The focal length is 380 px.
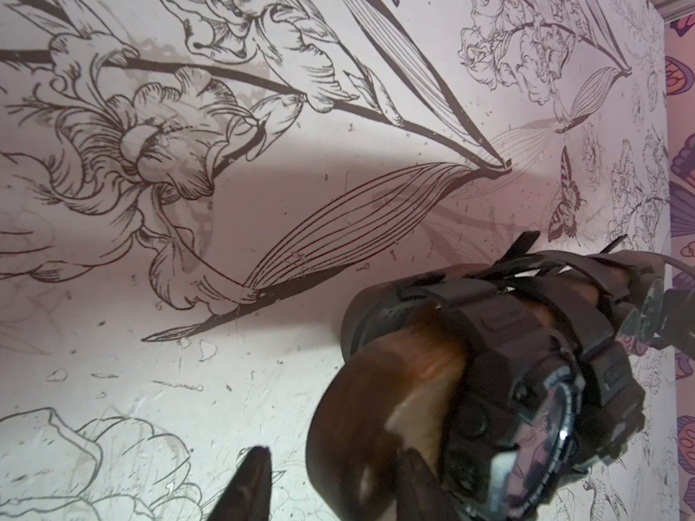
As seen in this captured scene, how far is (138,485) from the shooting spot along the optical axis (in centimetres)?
13.4

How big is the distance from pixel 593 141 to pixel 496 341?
0.397m

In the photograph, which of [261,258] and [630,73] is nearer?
[261,258]

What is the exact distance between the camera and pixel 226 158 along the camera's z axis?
0.155m

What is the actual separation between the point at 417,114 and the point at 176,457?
0.675 ft

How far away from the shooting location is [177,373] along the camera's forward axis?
0.143 metres

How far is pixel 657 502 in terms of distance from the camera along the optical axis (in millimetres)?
511

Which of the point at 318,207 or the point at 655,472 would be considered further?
the point at 655,472

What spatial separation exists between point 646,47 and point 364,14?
0.536 metres

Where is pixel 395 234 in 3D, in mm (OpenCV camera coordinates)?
(27, -14, 217)

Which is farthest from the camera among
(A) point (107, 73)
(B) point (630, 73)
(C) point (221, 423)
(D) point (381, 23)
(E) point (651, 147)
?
(E) point (651, 147)

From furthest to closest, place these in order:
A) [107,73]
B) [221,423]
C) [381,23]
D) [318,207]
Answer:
[381,23] → [318,207] → [221,423] → [107,73]

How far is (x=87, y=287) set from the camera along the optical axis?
125 mm

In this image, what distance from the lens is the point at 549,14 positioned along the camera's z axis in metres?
0.346

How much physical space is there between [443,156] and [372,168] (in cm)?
6.4

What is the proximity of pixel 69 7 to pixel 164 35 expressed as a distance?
0.098ft

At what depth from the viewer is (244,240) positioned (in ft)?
0.525

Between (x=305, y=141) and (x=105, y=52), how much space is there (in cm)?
8.3

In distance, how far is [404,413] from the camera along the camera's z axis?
9.1 centimetres

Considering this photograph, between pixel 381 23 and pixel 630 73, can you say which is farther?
pixel 630 73

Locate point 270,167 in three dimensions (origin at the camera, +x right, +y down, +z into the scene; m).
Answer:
(-0.035, -0.039, 0.168)

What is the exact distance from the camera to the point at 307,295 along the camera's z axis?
7.04 inches

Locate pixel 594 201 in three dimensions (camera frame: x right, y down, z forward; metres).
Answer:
(0.256, -0.058, 0.403)
